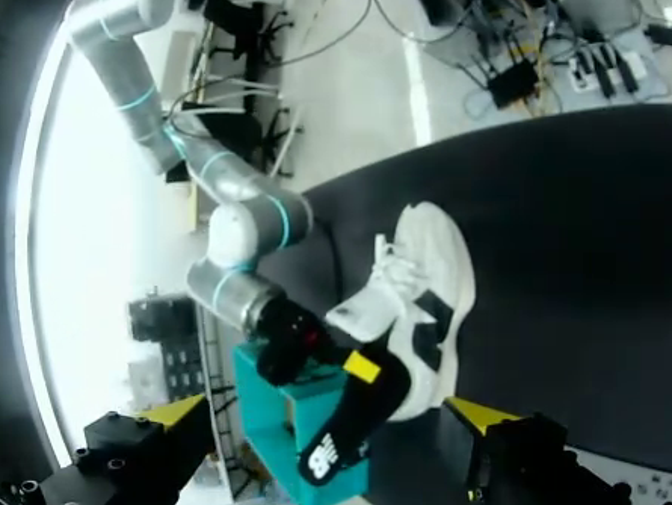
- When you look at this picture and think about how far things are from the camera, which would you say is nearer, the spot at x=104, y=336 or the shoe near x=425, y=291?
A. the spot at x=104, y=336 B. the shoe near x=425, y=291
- B
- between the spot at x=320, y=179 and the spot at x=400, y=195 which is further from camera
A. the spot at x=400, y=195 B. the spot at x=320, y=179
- B
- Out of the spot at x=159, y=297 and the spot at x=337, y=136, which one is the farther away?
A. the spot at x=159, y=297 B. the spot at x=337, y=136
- A
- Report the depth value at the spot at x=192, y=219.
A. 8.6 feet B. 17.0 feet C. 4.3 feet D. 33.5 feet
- A
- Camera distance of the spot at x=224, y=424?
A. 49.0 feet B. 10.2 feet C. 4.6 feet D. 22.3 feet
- B
